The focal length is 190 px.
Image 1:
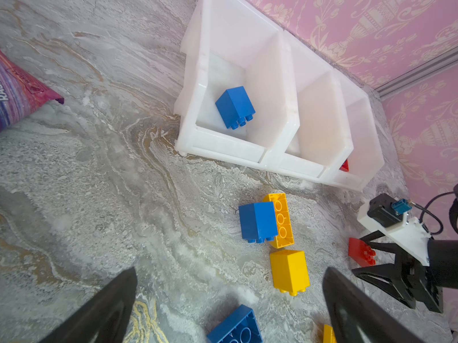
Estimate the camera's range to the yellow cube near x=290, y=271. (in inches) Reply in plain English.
Around 9 inches.
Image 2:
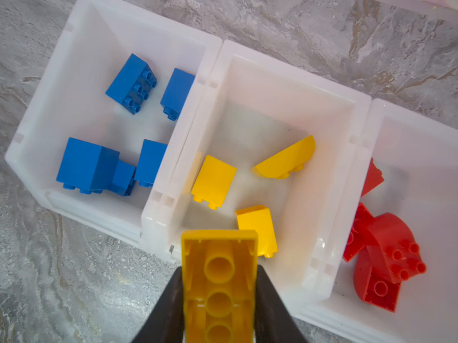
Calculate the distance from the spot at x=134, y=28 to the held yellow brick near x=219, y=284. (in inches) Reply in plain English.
Roughly 8 inches.
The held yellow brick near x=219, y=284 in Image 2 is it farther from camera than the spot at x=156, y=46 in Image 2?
nope
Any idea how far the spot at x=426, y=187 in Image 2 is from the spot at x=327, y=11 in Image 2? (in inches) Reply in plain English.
My estimate is 9 inches.
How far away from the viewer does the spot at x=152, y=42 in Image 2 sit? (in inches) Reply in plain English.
I'd estimate 7 inches.
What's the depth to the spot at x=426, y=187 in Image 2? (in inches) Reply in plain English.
Maybe 8 inches.
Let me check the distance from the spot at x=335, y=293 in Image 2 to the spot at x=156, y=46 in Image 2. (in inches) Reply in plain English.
About 11 inches, straight-line.
